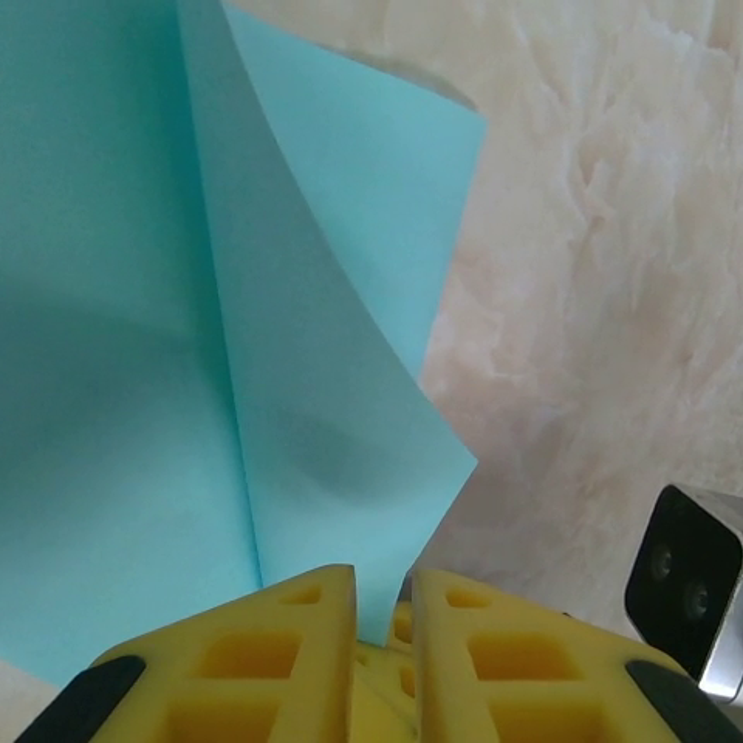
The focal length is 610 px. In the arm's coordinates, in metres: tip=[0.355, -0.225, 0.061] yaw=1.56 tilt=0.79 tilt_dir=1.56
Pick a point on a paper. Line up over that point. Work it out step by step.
Paper: at (189, 421)
Spot straight below the gripper: (249, 494)
Error right in the picture ≈ -0.006 m
Error up in the picture ≈ 0.015 m
Picture right, in the arm's axes = (cos(yaw), sin(yaw)) = (cos(1.56), sin(1.56)) = (0.011, 1.000)
Picture up, in the arm's axes = (-sin(yaw), cos(yaw)) = (-1.000, 0.011)
Move = error right · picture right + error up · picture up = -0.006 · (0.011, 1.000) + 0.015 · (-1.000, 0.011) = (-0.015, -0.006) m
New position = tip + move = (0.355, -0.225) + (-0.015, -0.006) = (0.340, -0.231) m
Length of the move = √((-0.015)² + (-0.006)²) = 0.016 m
Already lined up (within 0.02 m)? 0.016 < 0.02, so yes
